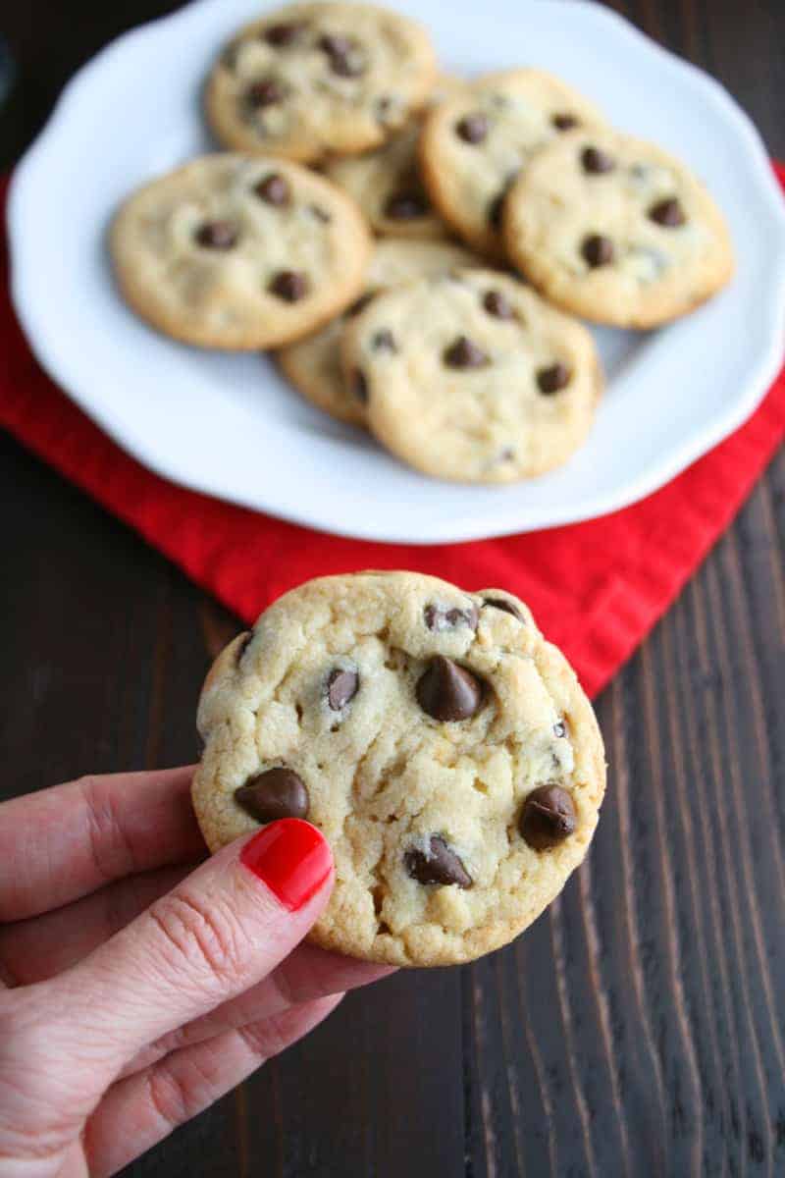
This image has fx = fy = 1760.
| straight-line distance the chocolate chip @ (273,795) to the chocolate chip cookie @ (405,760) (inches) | 0.9 |
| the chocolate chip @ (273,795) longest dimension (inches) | 0.5 |
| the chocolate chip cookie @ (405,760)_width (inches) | 2.7 |
